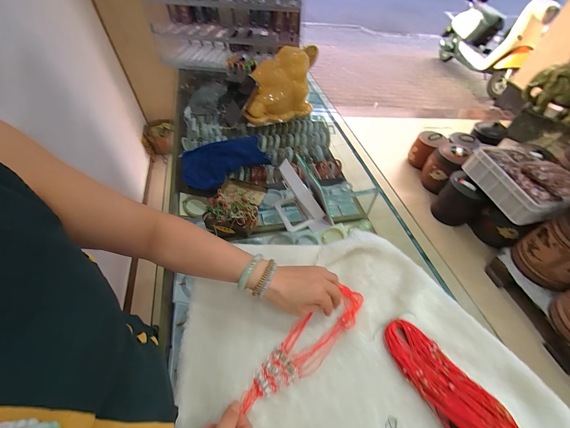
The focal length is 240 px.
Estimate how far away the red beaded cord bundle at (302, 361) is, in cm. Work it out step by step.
Endpoints: (350, 289), (244, 414)
Real size: about 27.4 cm
Apparent size = sqrt((350 - 244)^2 + (414 - 289)^2) = 164 px
Distance from the camera = focal length * real size / apparent size = 240 * 27.4 / 164 = 40.1 cm
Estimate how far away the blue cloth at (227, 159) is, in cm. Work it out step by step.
Endpoints: (184, 182), (264, 152)
Real size: about 25.0 cm
Apparent size = sqrt((264 - 184)^2 + (182 - 152)^2) = 85 px
Distance from the camera = focal length * real size / apparent size = 240 * 25.0 / 85 = 70.6 cm
